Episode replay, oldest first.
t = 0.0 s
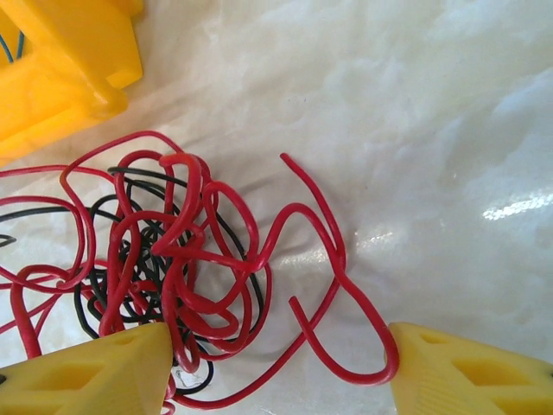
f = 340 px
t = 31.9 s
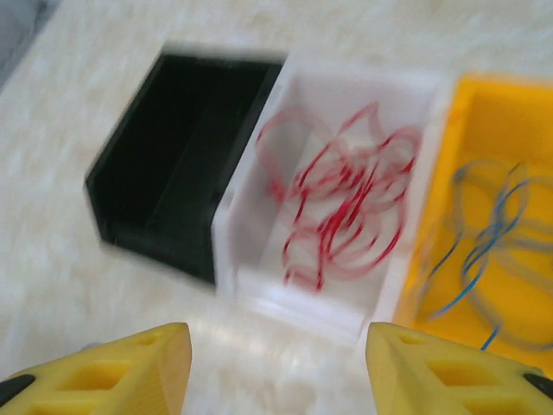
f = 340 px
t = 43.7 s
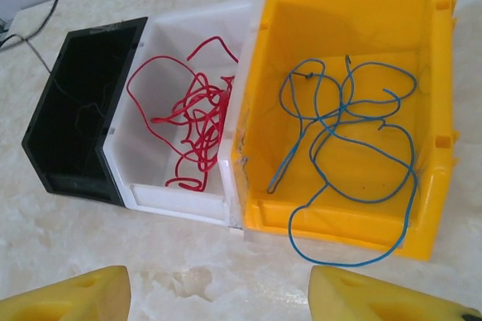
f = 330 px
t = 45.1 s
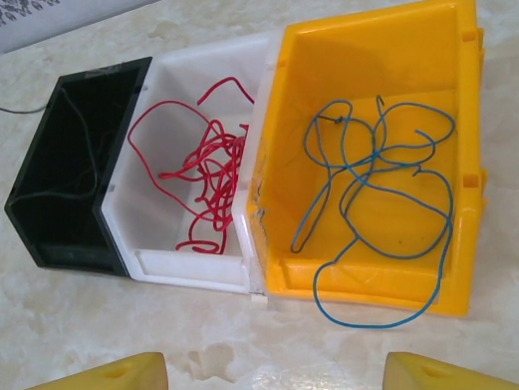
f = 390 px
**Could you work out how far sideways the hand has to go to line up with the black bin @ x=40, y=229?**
212 mm left.

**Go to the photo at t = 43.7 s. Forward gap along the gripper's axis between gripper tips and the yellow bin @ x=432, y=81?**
111 mm.

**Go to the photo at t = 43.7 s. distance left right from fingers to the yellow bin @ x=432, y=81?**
120 mm right.

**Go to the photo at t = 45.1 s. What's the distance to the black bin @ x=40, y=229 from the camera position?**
355 mm.

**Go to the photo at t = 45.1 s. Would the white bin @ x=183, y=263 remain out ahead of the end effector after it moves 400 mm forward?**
No.

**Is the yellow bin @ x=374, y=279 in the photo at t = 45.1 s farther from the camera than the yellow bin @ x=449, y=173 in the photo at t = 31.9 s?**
Yes.

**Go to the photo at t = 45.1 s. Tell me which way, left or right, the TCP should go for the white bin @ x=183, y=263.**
Left.

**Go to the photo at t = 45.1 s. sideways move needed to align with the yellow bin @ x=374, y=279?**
57 mm right.

